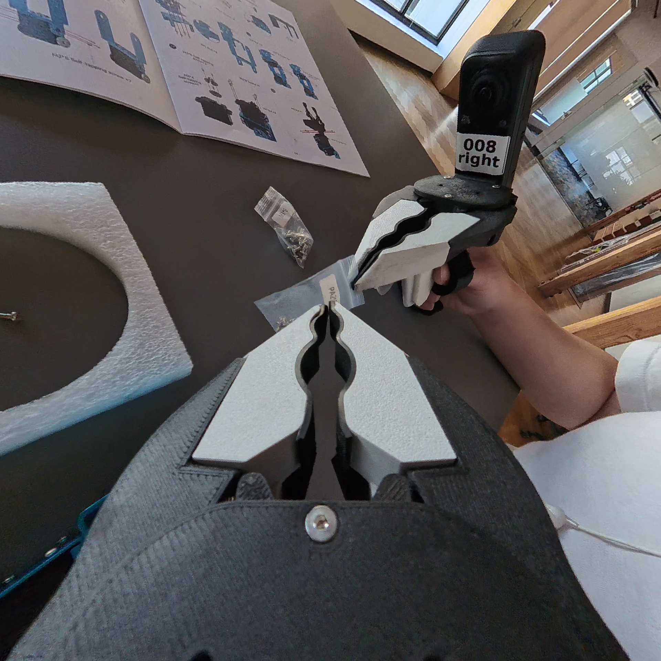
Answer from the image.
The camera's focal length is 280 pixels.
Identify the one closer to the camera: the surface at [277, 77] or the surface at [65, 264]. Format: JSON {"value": "surface at [65, 264]"}
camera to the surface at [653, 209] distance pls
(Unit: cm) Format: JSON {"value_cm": 487.7}
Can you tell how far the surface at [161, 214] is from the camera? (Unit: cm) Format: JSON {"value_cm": 17.7}
